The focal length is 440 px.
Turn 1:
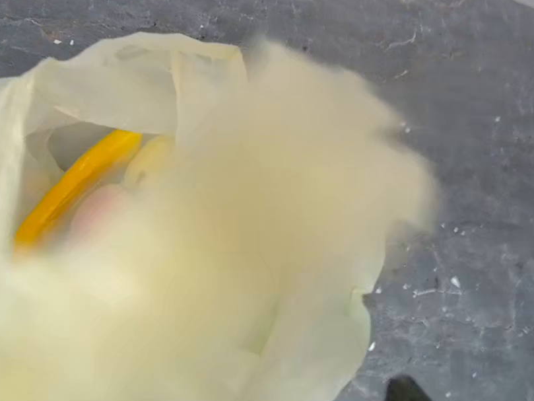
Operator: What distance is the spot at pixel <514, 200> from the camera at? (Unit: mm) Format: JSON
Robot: {"answer_mm": 471}
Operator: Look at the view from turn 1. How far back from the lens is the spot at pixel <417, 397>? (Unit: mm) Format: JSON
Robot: {"answer_mm": 88}
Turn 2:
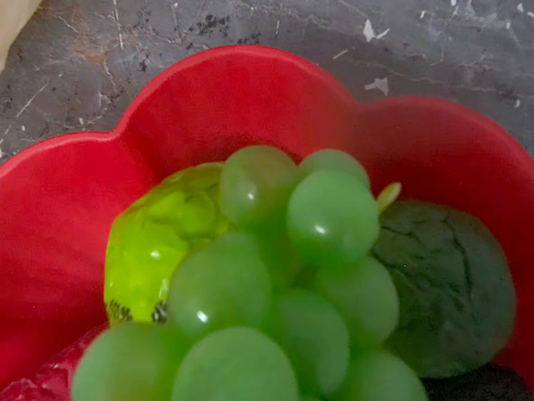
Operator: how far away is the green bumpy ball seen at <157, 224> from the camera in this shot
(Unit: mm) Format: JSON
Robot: {"answer_mm": 144}
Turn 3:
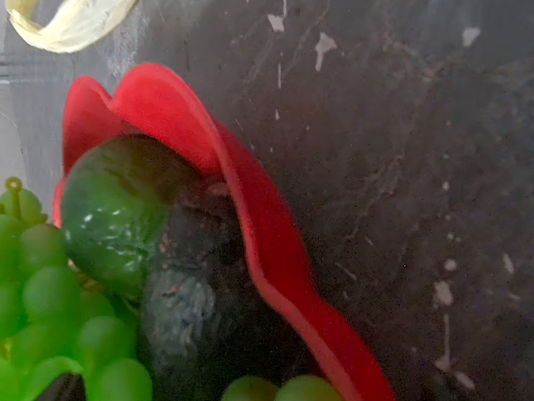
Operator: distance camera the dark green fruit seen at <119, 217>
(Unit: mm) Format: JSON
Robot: {"answer_mm": 150}
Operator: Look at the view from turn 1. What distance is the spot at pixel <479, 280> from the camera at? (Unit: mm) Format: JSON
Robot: {"answer_mm": 447}
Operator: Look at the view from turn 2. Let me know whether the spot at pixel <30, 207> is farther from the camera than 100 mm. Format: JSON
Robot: {"answer": true}
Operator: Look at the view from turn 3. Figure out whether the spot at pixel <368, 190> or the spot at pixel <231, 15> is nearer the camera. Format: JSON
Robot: {"answer": "spot at pixel <368, 190>"}
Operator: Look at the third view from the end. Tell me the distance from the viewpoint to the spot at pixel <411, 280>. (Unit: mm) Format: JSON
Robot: {"answer_mm": 437}
